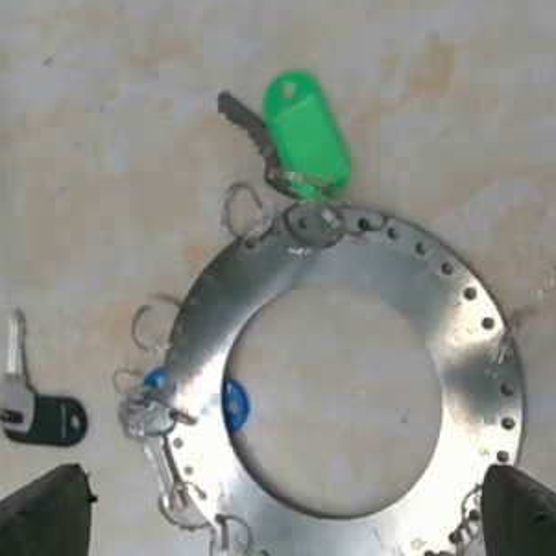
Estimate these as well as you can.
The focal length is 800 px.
From the viewpoint of someone looking out from the camera, is the black-headed key at (x=37, y=418) on their right or left? Left.
Asked to hand over the left-hand one of the two as seen in the picture, which would you give, the black-headed key at (x=37, y=418) or the green tag at (x=309, y=143)? The black-headed key.
